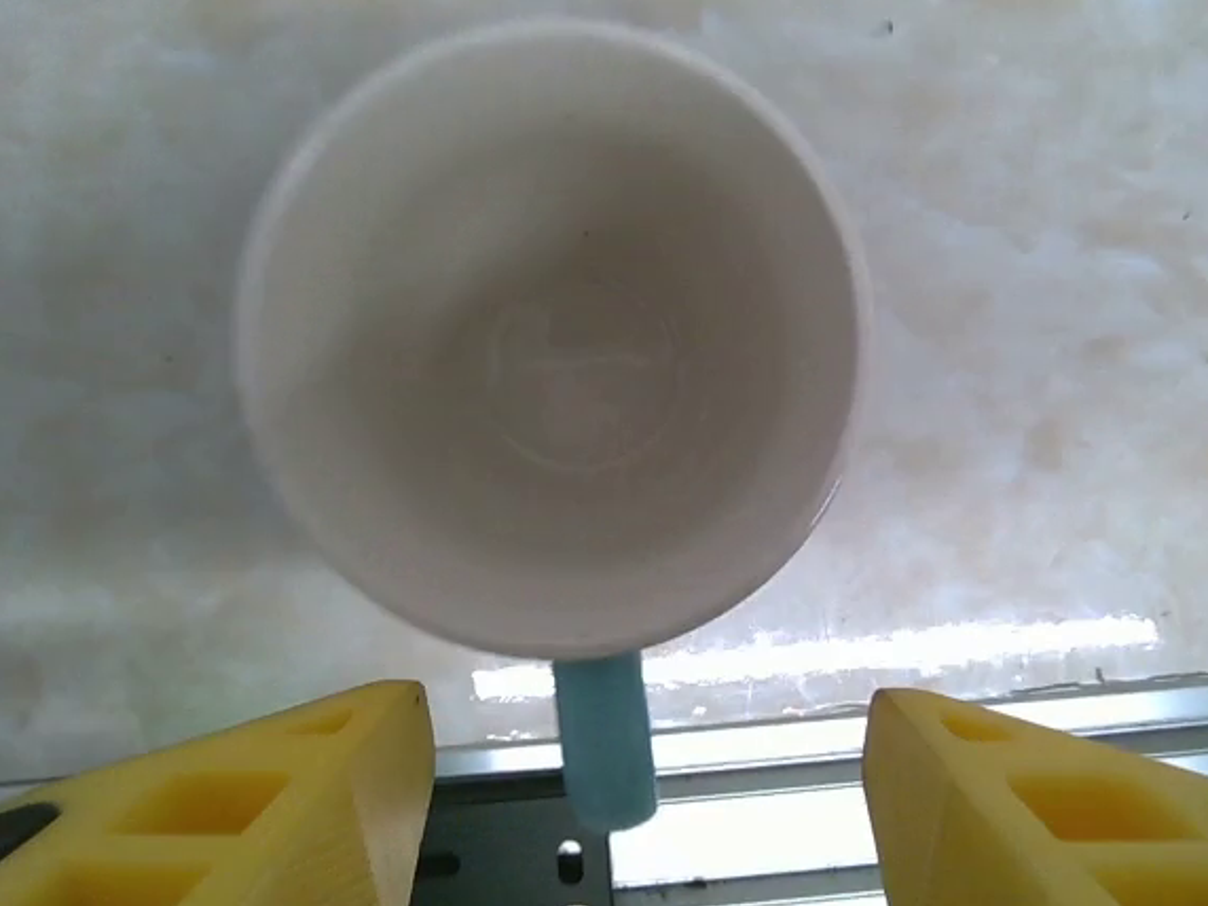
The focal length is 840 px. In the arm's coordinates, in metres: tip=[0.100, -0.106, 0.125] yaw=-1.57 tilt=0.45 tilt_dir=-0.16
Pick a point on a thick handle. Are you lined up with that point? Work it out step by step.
Thick handle: pixel (601, 691)
Going straight down, the gripper lands at: (636, 668)
Error right in the picture ≈ -0.005 m
Error up in the picture ≈ -0.003 m
Picture right, in the arm's axes = (cos(yaw), sin(yaw)) = (cos(-1.57), sin(-1.57)) = (0.001, -1.000)
Picture up, in the arm's axes = (-sin(yaw), cos(yaw)) = (1.000, 0.001)
Move = error right * picture right + error up * picture up = -0.005 * (0.001, -1.000) + (-0.003) * (1.000, 0.001) = (-0.003, 0.005) m
New position = tip + move = (0.100, -0.106) + (-0.003, 0.005) = (0.097, -0.101) m
Distance to move = sqrt((-0.003)^2 + 0.005^2) = 0.006 m
Lined up (within 0.02 m)? 0.006 < 0.02, so yes
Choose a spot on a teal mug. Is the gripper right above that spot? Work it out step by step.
Teal mug: pixel (555, 288)
Going straight down, the gripper lands at: (636, 668)
Error right in the picture ≈ -0.014 m
Error up in the picture ≈ 0.065 m
Picture right, in the arm's axes = (cos(yaw), sin(yaw)) = (cos(-1.57), sin(-1.57)) = (0.001, -1.000)
Picture up, in the arm's axes = (-sin(yaw), cos(yaw)) = (1.000, 0.001)
Move = error right * picture right + error up * picture up = -0.014 * (0.001, -1.000) + 0.065 * (1.000, 0.001) = (0.065, 0.014) m
New position = tip + move = (0.100, -0.106) + (0.065, 0.014) = (0.165, -0.092) m
Distance to move = sqrt(0.065^2 + 0.014^2) = 0.066 m
Lined up (within 0.02 m)? 0.066 >= 0.02, so no
